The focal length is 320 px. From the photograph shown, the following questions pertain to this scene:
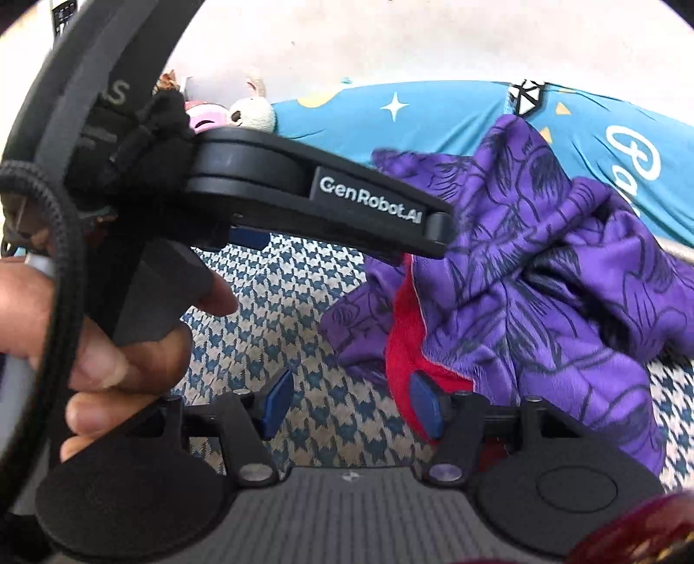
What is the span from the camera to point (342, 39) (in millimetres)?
490

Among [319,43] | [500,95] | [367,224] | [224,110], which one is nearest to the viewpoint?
[367,224]

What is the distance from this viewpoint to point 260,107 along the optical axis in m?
0.54

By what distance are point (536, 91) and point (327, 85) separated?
449 millimetres

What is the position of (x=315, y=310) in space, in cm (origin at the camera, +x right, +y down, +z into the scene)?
(-3.2, 0.9, 29.3)

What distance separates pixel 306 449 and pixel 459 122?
0.43m

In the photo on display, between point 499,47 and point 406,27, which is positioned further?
point 406,27

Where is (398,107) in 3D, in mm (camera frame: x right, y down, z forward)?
(73, -296, 431)

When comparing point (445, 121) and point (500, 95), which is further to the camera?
point (445, 121)

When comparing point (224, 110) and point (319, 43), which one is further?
point (224, 110)

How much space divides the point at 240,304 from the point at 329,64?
21.75 inches

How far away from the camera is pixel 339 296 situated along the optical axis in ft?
0.99

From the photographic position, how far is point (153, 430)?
0.239 ft

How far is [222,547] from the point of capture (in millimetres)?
36

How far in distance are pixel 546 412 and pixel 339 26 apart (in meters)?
0.71

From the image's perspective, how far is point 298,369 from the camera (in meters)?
0.24

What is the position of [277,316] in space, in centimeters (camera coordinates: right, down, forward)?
(-6.9, 1.5, 29.7)

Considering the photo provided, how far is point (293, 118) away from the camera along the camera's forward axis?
22.10 inches

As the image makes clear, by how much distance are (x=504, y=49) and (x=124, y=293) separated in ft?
1.83

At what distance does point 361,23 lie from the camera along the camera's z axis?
44.5 cm

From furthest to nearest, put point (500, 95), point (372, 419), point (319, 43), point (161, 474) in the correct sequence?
1. point (319, 43)
2. point (500, 95)
3. point (372, 419)
4. point (161, 474)

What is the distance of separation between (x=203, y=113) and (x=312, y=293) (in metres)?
0.60

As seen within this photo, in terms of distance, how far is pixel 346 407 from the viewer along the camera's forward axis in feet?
0.69
